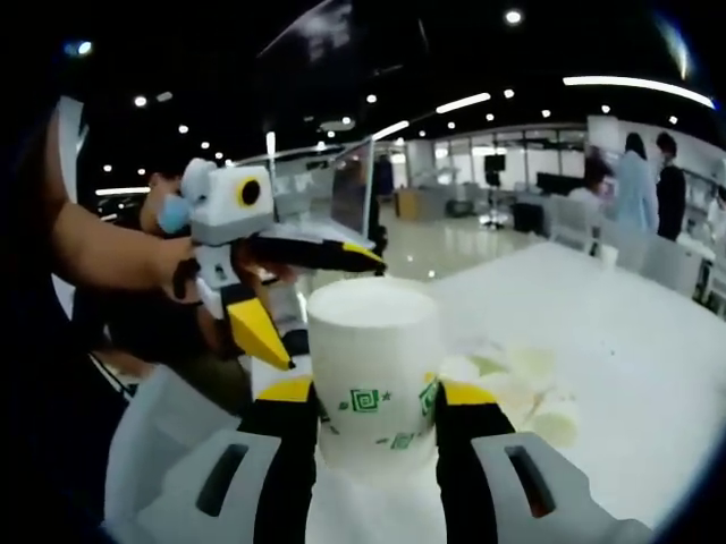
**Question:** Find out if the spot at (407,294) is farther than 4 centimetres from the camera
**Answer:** Yes.

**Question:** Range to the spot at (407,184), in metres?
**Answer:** Depth: 6.038 metres.

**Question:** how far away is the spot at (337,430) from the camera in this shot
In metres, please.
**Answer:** That's 0.087 metres.

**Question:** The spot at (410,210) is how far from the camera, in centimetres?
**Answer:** I'd say 550.8 centimetres.

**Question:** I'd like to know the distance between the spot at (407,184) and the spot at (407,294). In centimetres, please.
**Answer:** Straight line: 648.9 centimetres.

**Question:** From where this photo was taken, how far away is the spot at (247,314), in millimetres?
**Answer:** It's roughly 121 millimetres from the lens.

